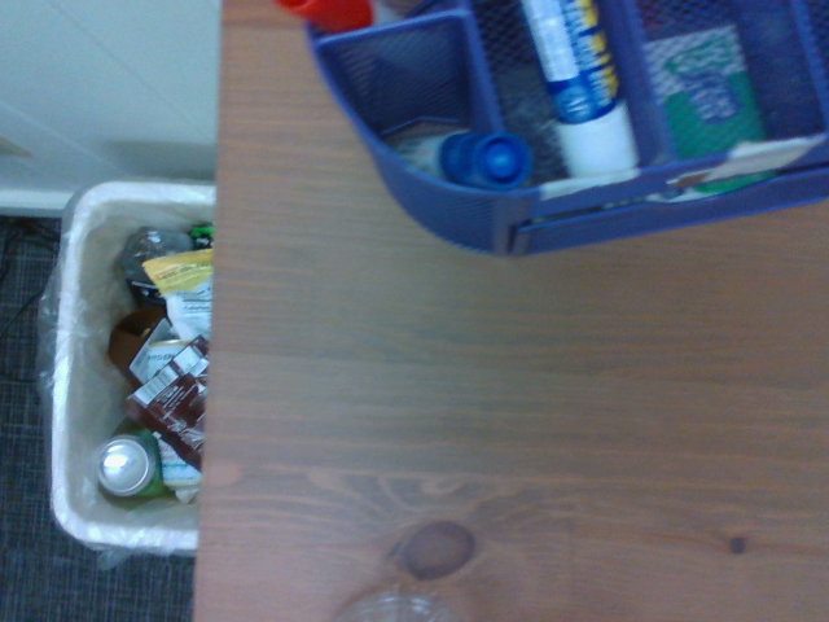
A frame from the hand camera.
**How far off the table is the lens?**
0.315 m

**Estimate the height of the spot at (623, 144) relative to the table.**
0.086 m

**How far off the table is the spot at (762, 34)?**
0.046 m

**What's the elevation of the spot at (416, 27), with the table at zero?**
0.074 m

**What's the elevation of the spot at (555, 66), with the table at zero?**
0.098 m

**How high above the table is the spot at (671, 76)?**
0.029 m

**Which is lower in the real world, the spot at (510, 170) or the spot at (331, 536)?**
the spot at (331, 536)

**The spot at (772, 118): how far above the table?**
0.037 m

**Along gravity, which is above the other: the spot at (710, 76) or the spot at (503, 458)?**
the spot at (710, 76)

